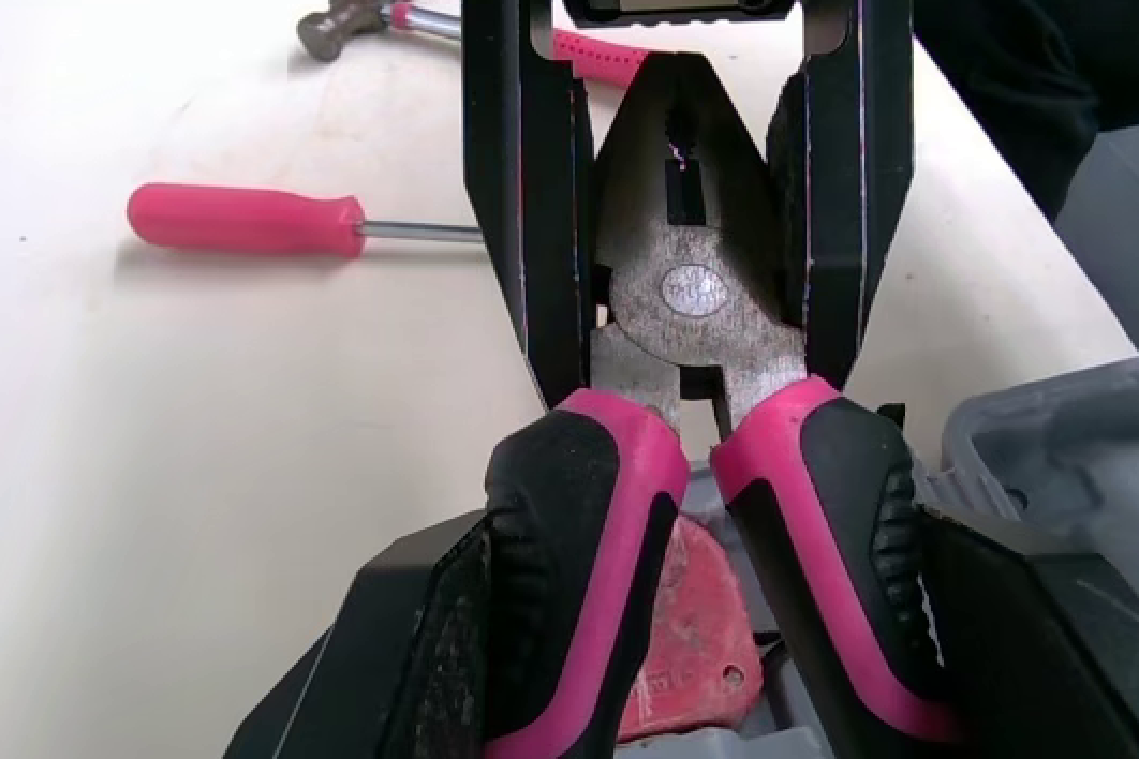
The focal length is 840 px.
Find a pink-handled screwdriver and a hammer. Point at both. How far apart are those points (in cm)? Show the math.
Pink-handled screwdriver: at (243, 217), depth ≈ 30.3 cm
Hammer: at (342, 22), depth ≈ 38.2 cm
Difference across the image ≈ 11.3 cm
Depth difference = 38.2 − 30.3 = 7.9 cm
Distance = √(difference across the image² + depth difference²) = √(11.3² + 7.9²) = 13.8 cm
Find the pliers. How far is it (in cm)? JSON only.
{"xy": [687, 288], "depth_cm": 10.7}
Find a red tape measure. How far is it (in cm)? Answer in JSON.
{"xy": [683, 657], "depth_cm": 18.7}
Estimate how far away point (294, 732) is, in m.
0.061
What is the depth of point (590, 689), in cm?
7.6
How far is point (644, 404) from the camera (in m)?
0.102
